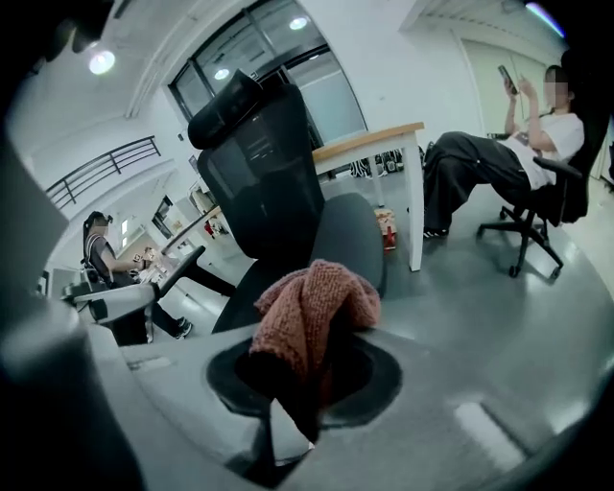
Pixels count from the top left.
What is the Euclidean distance between the spot at column 235, row 291 and the spot at column 181, row 182? [m] Format: JSON
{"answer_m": 4.5}
camera to the spot at column 385, row 200 longer than camera to the spot at column 181, row 182? Format: JSON
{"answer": false}
Looking at this photo, would you say the spot at column 235, row 291 is nearer to the camera than the spot at column 343, row 114? Format: JSON
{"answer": true}
How far is it from the spot at column 416, row 257 over to the spot at column 374, row 206? [m] Format: JSON
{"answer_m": 0.9}
